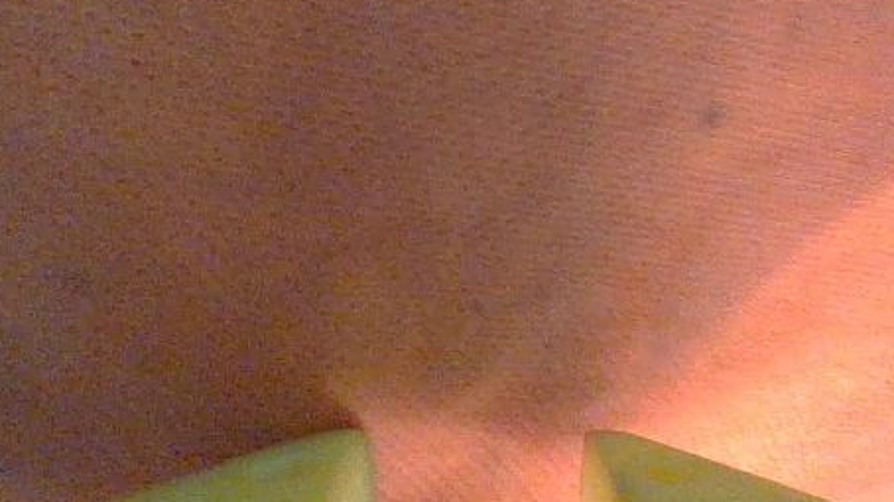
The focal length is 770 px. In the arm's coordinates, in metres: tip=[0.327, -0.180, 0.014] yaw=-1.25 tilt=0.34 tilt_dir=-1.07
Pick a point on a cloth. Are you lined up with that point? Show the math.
Cloth: at (473, 91)
Going straight down, the gripper lands at: (459, 451)
Gap right in the image: about 0.002 m
Gap up in the image: about 0.047 m
Image right, in the arm's axes = (cos(yaw), sin(yaw)) = (cos(-1.25), sin(-1.25)) = (0.315, -0.949)
Image up, in the arm's axes = (-sin(yaw), cos(yaw)) = (0.949, 0.315)
Move = gap right * image right + gap up * image up = 0.002 * (0.315, -0.949) + 0.047 * (0.949, 0.315) = (0.045, 0.013) m
New position = tip + move = (0.327, -0.180) + (0.045, 0.013) = (0.372, -0.167) m
Length of the move = sqrt(0.045^2 + 0.013^2) = 0.047 m
Lined up (within 0.02 m)? 0.047 >= 0.02, so no
